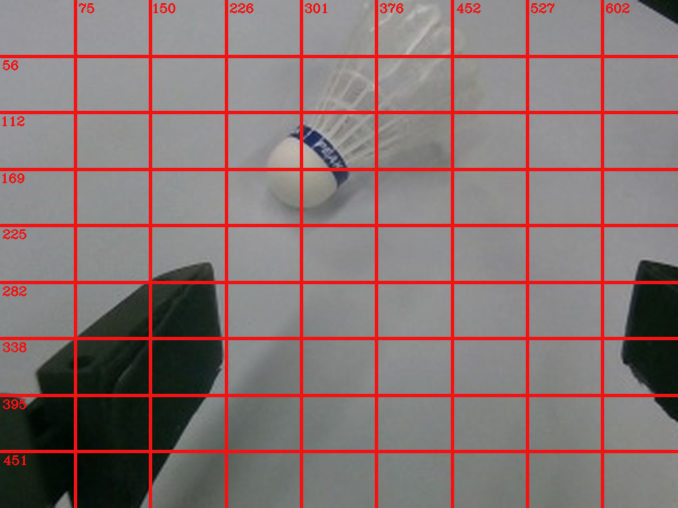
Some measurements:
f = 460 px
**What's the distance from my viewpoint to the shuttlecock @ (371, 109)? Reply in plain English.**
6.3 in or so.

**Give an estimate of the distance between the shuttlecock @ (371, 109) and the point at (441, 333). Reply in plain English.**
I get 3.3 in.

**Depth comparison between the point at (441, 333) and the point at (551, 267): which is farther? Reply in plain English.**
Probably the point at (551, 267).

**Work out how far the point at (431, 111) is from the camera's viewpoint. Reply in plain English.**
Close to 6.5 in.

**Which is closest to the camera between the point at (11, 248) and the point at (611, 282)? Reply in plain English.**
The point at (11, 248) is in front.

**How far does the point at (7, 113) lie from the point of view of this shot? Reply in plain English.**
It's 6.7 in away.

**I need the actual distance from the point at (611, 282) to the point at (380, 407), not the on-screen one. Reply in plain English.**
My estimate is 4.6 in.

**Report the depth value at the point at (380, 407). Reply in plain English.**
The point at (380, 407) sits about 5.7 in away.

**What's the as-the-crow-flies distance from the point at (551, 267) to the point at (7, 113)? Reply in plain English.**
Roughly 8.4 in in a straight line.

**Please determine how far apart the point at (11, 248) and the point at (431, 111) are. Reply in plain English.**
Around 5.6 in, point to point.

